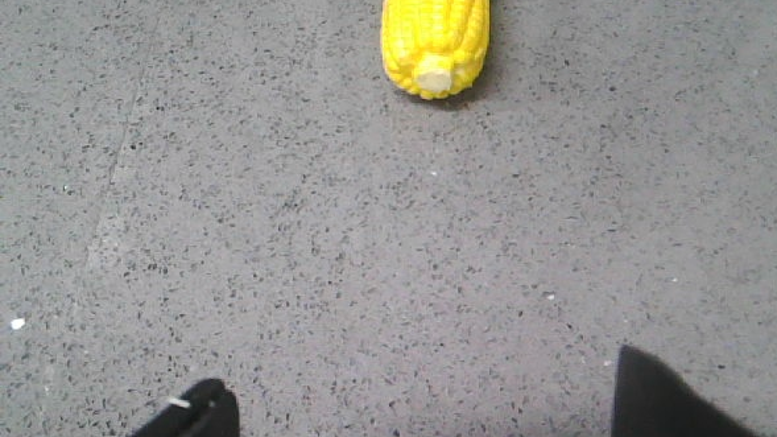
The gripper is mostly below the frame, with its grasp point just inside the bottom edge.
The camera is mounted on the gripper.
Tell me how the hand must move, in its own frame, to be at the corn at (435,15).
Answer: 0.3 cm to the right, 6.4 cm up and 20.9 cm forward
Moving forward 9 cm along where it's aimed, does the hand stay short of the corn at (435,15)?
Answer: yes
